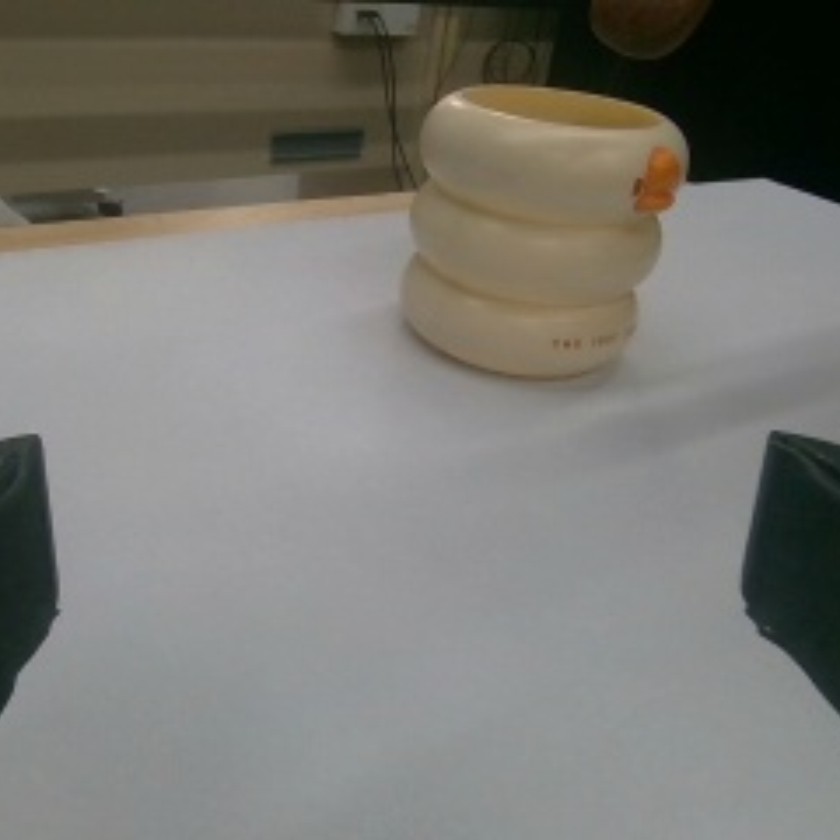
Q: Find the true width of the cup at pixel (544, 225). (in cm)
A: Around 9.7 cm, I'd say.
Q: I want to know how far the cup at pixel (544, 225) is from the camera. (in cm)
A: Around 27.9 cm.
